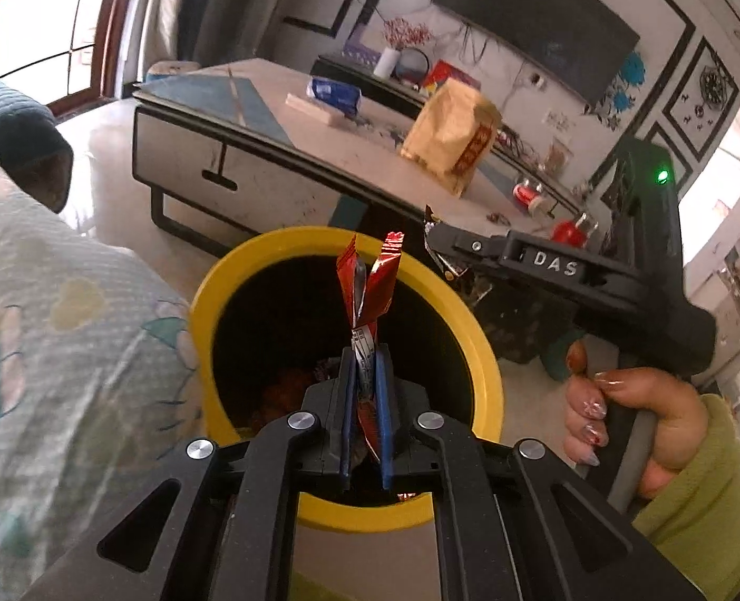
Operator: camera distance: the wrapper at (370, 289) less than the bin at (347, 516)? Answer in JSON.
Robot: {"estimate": true}
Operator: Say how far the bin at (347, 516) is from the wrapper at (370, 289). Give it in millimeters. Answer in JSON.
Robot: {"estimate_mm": 141}
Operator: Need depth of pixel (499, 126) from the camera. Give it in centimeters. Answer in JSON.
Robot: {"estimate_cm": 64.2}
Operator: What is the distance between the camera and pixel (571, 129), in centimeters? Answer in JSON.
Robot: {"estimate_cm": 163.9}
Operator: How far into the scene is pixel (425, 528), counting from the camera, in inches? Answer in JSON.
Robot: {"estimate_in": 24.9}
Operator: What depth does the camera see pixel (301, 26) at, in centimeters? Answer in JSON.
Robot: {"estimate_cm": 159.7}
